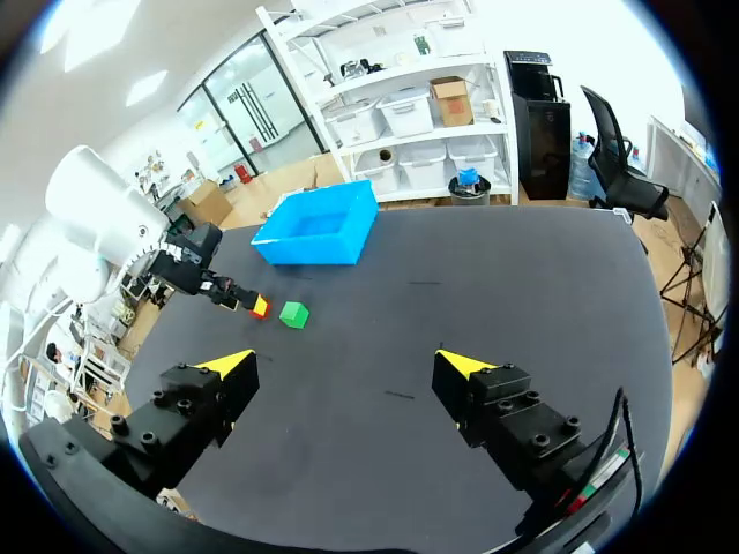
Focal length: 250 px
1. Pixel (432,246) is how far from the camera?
38.0 centimetres
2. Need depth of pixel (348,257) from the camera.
40.9 centimetres
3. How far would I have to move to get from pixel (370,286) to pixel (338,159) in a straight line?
137.0 centimetres
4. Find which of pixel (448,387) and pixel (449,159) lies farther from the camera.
pixel (449,159)
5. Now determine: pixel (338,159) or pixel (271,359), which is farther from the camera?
pixel (338,159)
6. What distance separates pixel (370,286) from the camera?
37.3 centimetres
